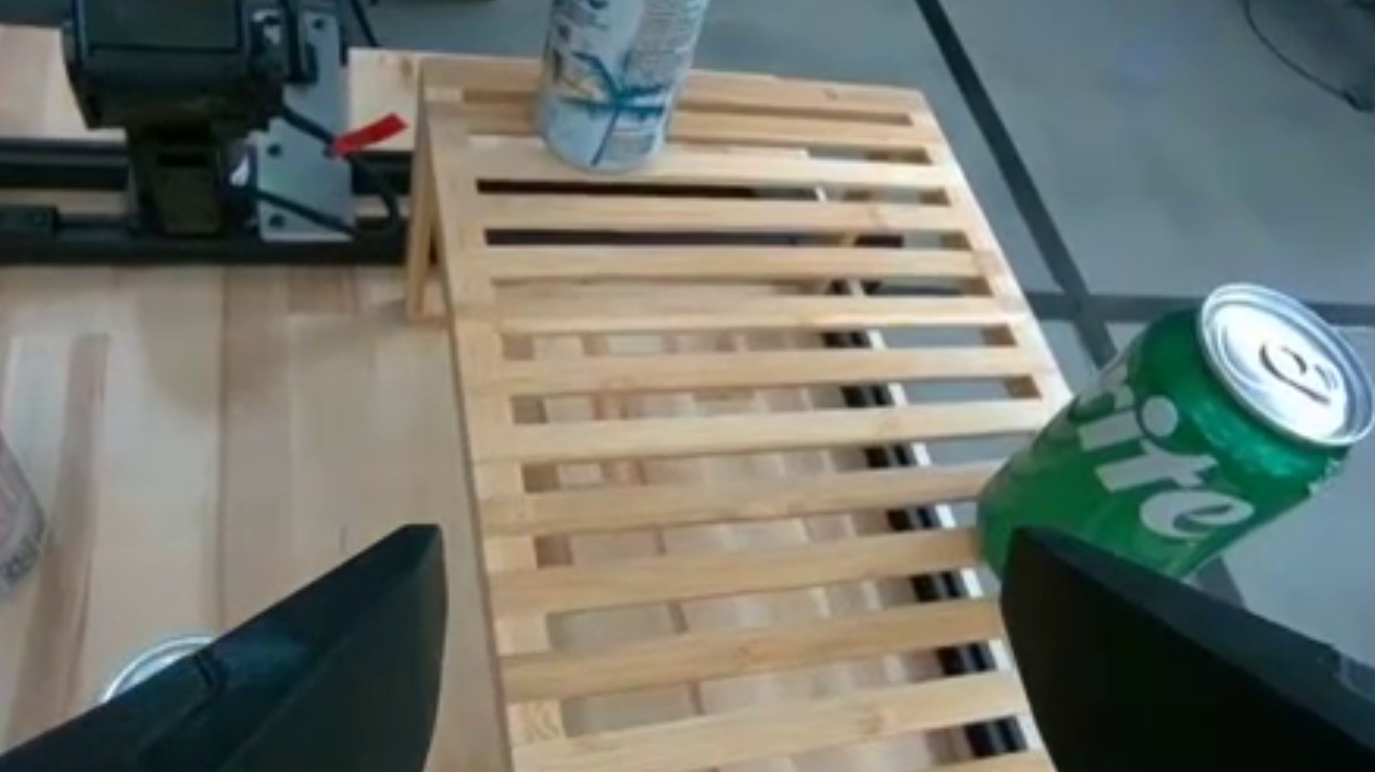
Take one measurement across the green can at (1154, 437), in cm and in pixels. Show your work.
Real size ≈ 5.8 cm
Edge pixels: (1100, 381), (1245, 533)
Size in pixels = √((1245 − 1100)² + (533 − 381)²) = 210 px
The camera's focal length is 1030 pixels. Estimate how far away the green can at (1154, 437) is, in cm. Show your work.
Depth = focal length × real size / size in pixels = 1030 × 5.8 / 210 = 28.4 cm
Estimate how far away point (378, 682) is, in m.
0.084
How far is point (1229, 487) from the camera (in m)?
0.281
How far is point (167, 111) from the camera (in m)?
0.467
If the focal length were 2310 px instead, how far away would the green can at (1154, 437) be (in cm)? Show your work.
Depth = focal length × real size / size in pixels = 2310 × 5.8 / 210 = 63.8 cm
